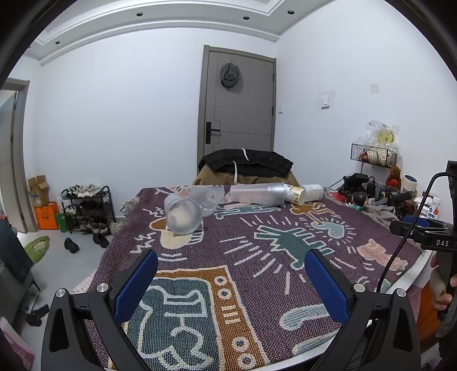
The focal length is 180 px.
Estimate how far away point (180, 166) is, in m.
1.801
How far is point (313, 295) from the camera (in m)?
0.227
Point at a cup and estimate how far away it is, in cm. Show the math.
Pixel: (183, 213)
Opposite edges: (165, 215), (201, 211)
Size in pixels = sqrt((201 - 165)^2 + (215 - 211)^2) = 36 px
True size: about 8.3 cm
Depth = focal length * true size / size in pixels = 180 * 8.3 / 36 = 41.5 cm
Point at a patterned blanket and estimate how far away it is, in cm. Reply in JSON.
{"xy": [230, 299], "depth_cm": 22.6}
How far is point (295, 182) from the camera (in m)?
0.893
